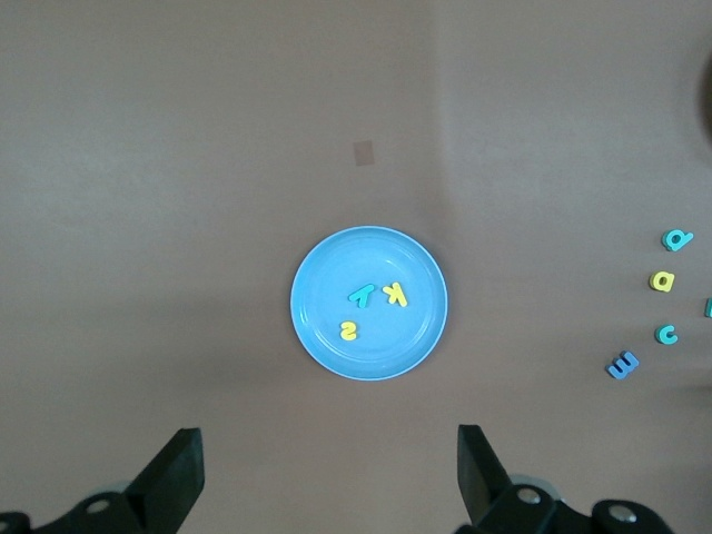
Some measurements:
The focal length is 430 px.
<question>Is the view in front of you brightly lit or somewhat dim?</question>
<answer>Somewhat dim</answer>
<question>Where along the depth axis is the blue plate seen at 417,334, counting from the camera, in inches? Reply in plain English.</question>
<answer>The blue plate seen at 417,334 sits 22.1 inches from the camera.</answer>
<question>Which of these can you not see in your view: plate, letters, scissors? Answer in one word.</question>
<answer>Scissors</answer>
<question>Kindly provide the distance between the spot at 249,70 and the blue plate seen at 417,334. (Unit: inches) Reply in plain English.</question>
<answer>The real-world distance between the spot at 249,70 and the blue plate seen at 417,334 is approximately 15.6 inches.</answer>
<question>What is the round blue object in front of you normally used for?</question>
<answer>Serving food</answer>
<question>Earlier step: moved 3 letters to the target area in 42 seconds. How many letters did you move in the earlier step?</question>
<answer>3 letters</answer>
